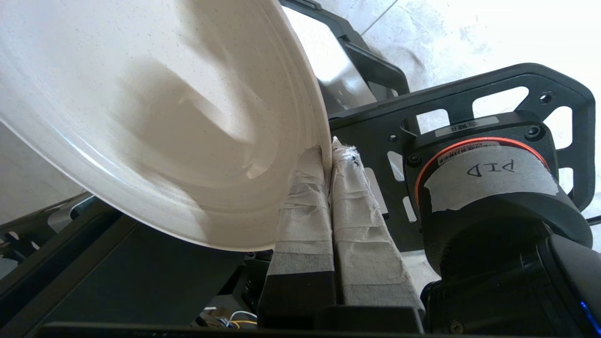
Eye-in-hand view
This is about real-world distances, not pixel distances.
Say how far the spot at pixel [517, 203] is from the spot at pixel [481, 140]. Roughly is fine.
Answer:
60 millimeters
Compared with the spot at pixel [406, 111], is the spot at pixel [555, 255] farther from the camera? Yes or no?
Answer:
no
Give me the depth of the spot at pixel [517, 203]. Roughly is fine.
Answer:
175 millimeters
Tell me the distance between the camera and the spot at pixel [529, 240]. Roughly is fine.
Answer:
167 millimeters
